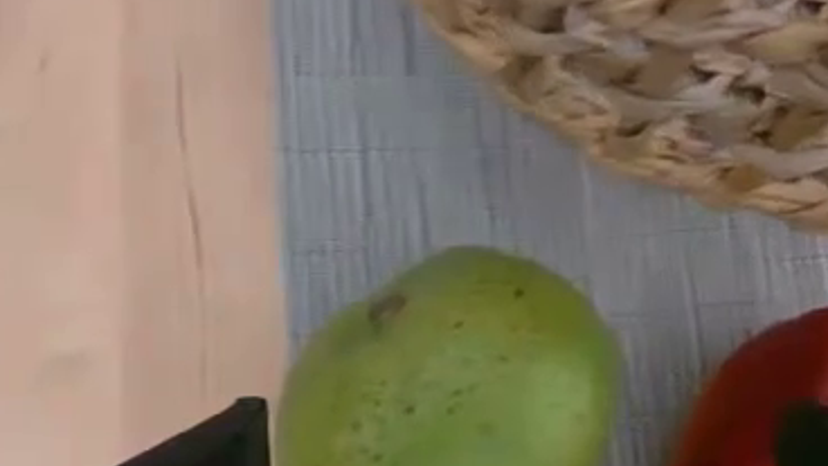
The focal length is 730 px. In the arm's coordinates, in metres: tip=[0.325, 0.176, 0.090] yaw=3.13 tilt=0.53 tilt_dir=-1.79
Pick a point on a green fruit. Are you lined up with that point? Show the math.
Green fruit: pixel (451, 388)
Spot straight below the gripper: (504, 424)
Gap right in the image ≈ -0.010 m
Gap up in the image ≈ 0.007 m
Image right, in the arm's axes = (cos(yaw), sin(yaw)) = (cos(3.13), sin(3.13)) = (-1.000, 0.012)
Image up, in the arm's axes = (-sin(yaw), cos(yaw)) = (-0.012, -1.000)
Move = gap right * image right + gap up * image up = -0.010 * (-1.000, 0.012) + 0.007 * (-0.012, -1.000) = (0.010, -0.007) m
New position = tip + move = (0.325, 0.176) + (0.010, -0.007) = (0.335, 0.169) m
Length of the move = sqrt(0.010^2 + (-0.007)^2) = 0.012 m
Lined up (within 0.02 m)? 0.012 < 0.02, so yes
